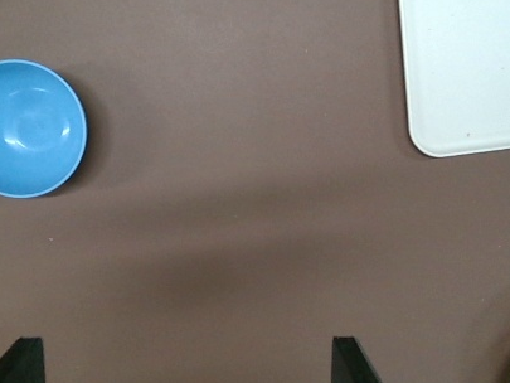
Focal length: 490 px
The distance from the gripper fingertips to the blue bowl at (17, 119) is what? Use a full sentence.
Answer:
The distance separating the blue bowl from the fingertips is 41.7 cm.
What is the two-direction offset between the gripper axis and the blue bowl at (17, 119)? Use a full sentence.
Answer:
To center the blue bowl at (17, 119) on the tool axis, the gripper moves 20.4 cm left and 7.8 cm up.
